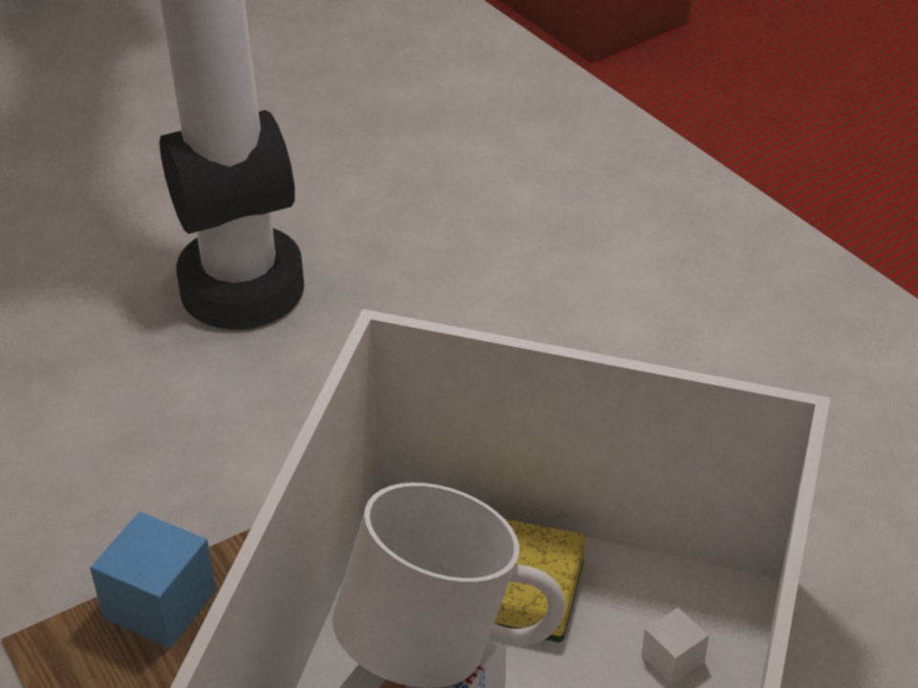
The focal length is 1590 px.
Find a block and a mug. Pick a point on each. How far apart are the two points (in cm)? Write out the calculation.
Block: at (674, 645), depth ≈ 100.1 cm
Mug: at (426, 608), depth ≈ 86.9 cm
Offset across the image ≈ 16.0 cm
Depth offset = 100.1 − 86.9 = 13.2 cm
Straight-line distance = √(offset across the image² + depth offset²) = √(16.0² + 13.2²) = 20.7 cm
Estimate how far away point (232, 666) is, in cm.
88.3
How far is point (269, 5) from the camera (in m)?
1.64
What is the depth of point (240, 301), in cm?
125.0
